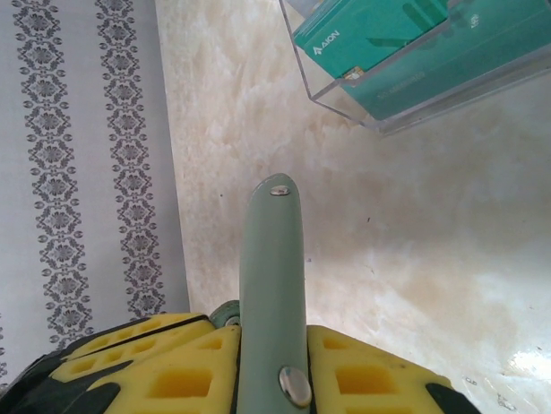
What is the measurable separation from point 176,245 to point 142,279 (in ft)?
0.290

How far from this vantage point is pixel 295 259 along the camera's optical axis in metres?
0.085

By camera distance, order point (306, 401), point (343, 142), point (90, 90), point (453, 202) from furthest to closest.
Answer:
1. point (90, 90)
2. point (343, 142)
3. point (453, 202)
4. point (306, 401)

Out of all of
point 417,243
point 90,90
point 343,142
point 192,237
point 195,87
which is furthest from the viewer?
point 90,90

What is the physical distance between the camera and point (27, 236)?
594 millimetres

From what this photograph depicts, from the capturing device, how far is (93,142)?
651 millimetres

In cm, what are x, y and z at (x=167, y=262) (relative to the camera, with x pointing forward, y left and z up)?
(69.6, 21.5, -10.9)

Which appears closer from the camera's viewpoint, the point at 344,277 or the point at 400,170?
the point at 400,170

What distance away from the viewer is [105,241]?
2.128 feet

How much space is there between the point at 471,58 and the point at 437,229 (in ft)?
0.257

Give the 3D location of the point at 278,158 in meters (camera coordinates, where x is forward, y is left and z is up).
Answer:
(0.308, -0.002, 0.042)

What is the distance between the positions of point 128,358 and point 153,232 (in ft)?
1.912

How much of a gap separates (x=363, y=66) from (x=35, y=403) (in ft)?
0.612

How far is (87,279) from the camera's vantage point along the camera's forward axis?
631 mm

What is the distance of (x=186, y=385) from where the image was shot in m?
0.071

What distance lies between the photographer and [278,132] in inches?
11.95

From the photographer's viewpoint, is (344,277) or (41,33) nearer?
(344,277)

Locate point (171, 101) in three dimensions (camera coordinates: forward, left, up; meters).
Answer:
(0.626, 0.185, 0.187)

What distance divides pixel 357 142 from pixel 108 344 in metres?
0.172

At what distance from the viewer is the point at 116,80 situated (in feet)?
2.219

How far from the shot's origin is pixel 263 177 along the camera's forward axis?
336 mm

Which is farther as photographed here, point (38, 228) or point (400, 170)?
point (38, 228)

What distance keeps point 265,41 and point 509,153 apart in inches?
9.07
